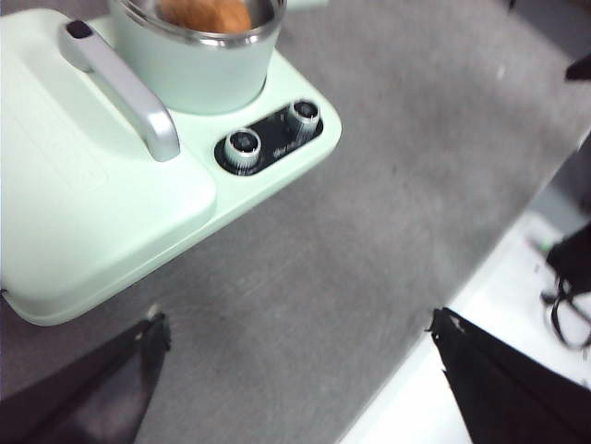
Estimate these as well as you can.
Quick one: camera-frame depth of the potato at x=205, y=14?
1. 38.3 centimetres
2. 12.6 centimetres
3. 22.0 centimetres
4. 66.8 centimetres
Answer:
1
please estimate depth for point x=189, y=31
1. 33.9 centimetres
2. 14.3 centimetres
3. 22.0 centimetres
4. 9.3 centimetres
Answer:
1
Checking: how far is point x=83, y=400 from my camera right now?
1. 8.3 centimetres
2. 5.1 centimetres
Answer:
1
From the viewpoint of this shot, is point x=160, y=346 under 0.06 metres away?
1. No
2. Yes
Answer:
1
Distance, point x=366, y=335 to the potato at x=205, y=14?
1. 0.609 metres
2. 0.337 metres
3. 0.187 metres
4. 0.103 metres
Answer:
2
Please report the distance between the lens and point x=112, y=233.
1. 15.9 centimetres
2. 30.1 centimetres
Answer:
2
